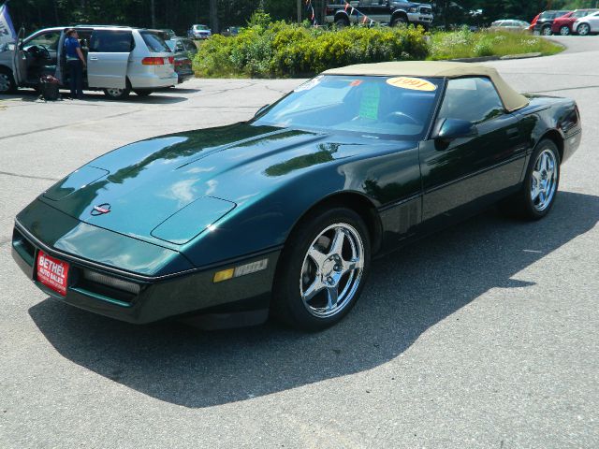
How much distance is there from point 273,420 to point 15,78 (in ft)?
46.1

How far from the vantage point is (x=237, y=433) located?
249cm

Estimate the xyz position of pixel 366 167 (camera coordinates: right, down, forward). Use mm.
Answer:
(376, -318, 3496)

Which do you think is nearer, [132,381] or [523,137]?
[132,381]

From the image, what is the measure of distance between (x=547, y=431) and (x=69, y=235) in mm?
2346

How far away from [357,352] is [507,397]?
2.45 ft

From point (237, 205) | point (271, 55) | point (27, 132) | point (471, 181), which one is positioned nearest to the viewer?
point (237, 205)

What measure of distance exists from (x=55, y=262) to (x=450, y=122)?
2468 mm

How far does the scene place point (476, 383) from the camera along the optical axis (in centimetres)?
285

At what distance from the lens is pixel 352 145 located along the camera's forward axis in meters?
3.75

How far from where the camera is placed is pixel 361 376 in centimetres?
292

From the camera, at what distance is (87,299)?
113 inches

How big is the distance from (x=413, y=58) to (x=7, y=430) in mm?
20254

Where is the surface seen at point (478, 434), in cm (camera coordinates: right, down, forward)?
(72, 84, 249)

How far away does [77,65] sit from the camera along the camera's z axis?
1408 cm

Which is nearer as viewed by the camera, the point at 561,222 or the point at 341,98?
the point at 341,98

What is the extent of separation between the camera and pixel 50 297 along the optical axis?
12.1 feet

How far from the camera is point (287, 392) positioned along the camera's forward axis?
2789 mm

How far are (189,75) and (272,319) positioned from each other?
1363 centimetres

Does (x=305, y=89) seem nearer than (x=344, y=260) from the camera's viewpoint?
No

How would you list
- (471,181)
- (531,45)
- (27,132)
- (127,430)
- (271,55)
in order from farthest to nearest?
(531,45), (271,55), (27,132), (471,181), (127,430)

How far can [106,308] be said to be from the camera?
283 cm

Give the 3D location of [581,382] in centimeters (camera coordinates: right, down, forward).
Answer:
(130, 73, 286)
